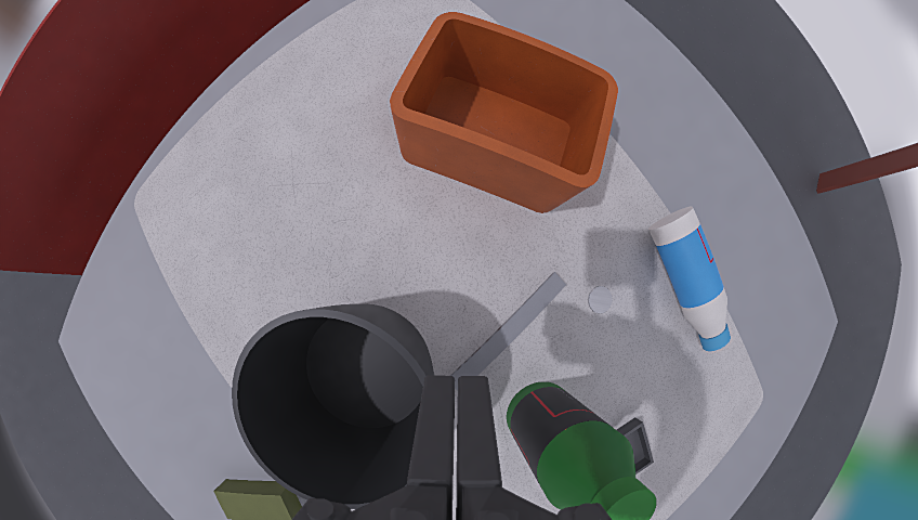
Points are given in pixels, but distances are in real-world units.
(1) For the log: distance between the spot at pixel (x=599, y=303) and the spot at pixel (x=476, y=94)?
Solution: 20 centimetres
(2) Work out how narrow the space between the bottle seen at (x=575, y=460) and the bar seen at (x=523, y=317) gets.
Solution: 3 centimetres
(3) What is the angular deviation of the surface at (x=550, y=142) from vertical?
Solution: 90 deg
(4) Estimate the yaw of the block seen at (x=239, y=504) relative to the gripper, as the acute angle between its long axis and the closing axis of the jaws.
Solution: 13 deg
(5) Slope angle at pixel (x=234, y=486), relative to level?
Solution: 89 deg
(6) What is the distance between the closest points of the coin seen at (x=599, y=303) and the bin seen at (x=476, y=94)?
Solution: 7 centimetres
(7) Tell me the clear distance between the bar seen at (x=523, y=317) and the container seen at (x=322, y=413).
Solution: 1 centimetre
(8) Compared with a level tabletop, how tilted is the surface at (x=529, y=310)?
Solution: 1 deg
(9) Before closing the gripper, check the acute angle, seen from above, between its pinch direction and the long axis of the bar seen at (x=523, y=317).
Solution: 45 deg
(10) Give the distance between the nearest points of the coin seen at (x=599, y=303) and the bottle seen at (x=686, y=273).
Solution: 6 centimetres
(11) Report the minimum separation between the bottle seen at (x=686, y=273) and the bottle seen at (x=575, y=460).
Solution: 12 centimetres
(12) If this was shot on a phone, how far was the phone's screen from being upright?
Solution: 84 deg
